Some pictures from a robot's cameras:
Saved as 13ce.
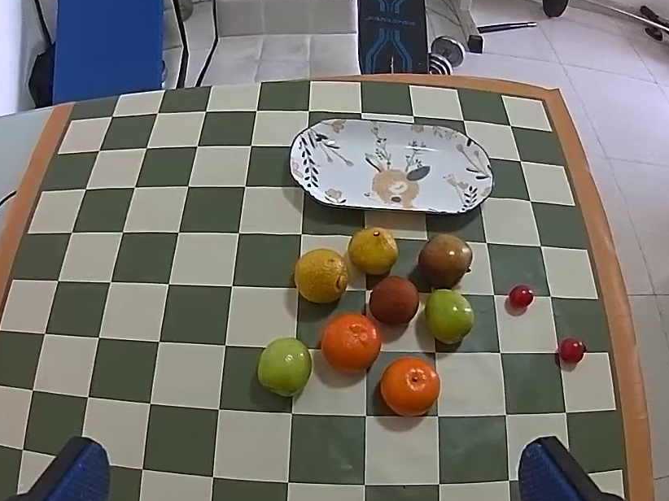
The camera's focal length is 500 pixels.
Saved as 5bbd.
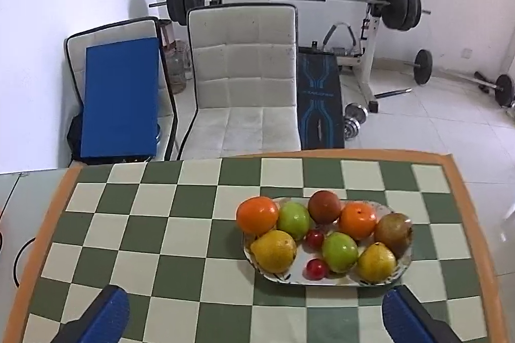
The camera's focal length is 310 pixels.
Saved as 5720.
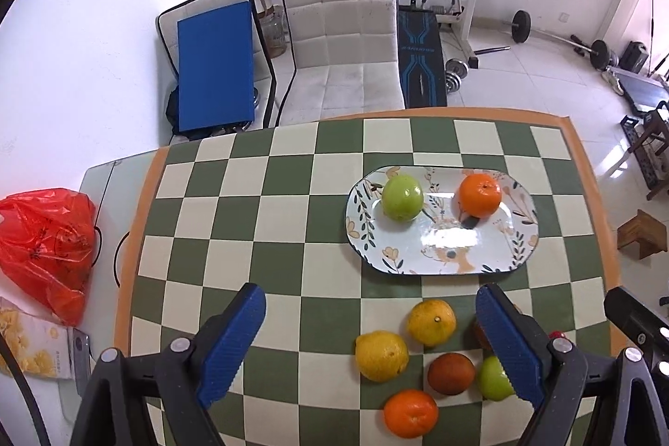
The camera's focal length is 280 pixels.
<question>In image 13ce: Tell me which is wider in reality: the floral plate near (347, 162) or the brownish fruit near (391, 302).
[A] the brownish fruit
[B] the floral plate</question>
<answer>B</answer>
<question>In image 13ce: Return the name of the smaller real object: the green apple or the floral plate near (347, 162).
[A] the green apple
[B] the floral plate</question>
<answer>A</answer>
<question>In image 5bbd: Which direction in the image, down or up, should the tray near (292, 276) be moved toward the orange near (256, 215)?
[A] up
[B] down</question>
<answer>A</answer>
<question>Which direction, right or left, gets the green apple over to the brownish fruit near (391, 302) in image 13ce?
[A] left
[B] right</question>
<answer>B</answer>
